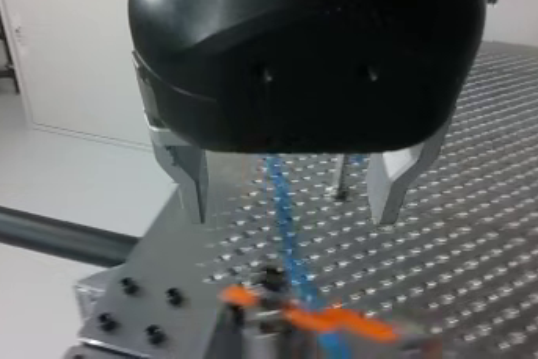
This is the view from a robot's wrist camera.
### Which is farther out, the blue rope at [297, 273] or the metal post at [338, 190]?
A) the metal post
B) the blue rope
A

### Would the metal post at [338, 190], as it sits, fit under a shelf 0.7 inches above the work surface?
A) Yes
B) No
B

